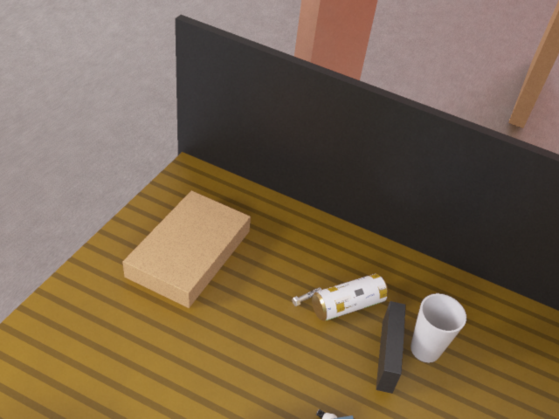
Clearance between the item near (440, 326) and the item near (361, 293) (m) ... 0.08
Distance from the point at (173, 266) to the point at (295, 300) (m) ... 0.23
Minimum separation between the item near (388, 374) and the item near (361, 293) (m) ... 0.03
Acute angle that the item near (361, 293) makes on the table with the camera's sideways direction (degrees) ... 24
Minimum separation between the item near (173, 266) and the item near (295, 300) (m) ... 0.15
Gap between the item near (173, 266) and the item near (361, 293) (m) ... 0.18
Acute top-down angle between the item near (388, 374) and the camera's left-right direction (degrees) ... 78
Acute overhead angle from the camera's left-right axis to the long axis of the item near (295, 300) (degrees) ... 32
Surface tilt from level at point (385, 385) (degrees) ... 90
